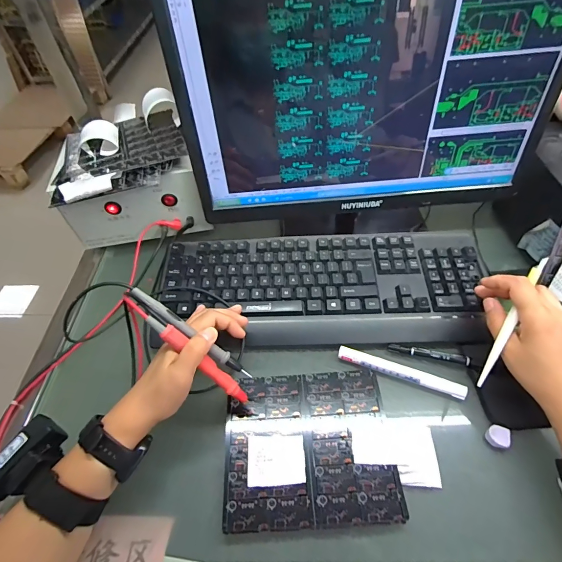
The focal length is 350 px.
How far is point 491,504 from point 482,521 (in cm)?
1.8

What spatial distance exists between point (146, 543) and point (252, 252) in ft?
1.11

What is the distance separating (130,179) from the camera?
0.45 meters

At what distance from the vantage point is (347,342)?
1.409 ft

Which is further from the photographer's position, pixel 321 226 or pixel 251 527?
pixel 321 226

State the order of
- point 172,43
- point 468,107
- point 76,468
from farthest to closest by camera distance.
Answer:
point 468,107 → point 172,43 → point 76,468

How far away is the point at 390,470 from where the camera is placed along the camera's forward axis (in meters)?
0.34

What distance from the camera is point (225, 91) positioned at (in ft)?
2.65

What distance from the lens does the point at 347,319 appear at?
1.420 feet

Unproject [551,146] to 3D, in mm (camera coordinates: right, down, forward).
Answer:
(357, -177, 458)

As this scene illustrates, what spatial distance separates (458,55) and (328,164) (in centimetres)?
17.4

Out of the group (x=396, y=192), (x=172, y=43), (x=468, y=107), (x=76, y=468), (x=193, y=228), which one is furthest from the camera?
(x=193, y=228)

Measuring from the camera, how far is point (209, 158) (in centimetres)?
43.6

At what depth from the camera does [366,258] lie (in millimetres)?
470

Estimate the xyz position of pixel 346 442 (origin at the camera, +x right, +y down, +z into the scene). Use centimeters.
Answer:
(6.6, 16.3, 35.0)

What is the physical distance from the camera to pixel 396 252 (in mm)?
474

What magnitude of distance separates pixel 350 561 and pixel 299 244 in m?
0.35

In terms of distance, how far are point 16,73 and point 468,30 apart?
2714 mm

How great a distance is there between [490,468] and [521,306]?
0.16m

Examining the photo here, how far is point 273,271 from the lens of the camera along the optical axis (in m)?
0.46

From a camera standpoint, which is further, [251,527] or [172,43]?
[172,43]

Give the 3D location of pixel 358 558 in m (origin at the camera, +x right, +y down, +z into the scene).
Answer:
(0.069, 0.247, 0.310)

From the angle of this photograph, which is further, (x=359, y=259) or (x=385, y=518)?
(x=359, y=259)
